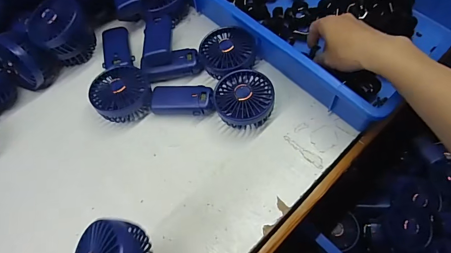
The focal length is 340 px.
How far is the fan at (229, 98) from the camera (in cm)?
49.9
